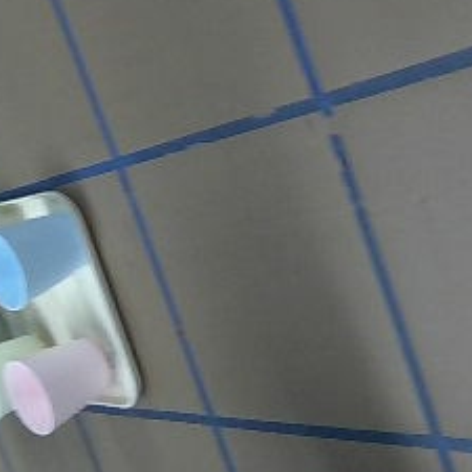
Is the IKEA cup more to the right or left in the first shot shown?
left

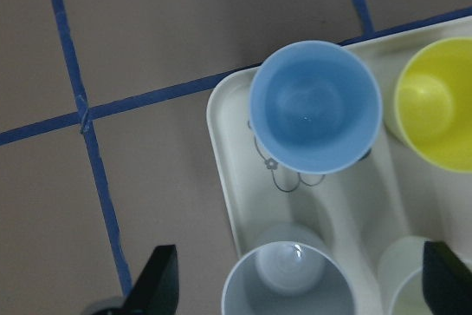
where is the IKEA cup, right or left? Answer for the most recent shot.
right

